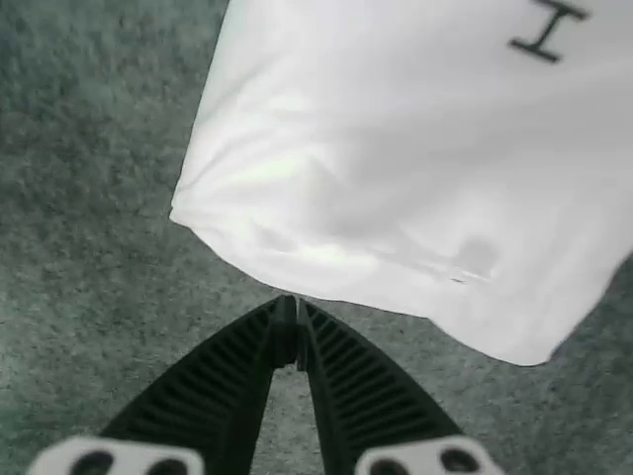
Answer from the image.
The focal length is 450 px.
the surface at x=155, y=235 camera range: 19.4 cm
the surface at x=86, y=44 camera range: 16.4 cm
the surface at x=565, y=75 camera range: 15.9 cm
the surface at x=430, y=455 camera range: 7.2 cm
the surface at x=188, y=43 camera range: 16.3 cm
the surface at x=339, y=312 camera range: 20.9 cm
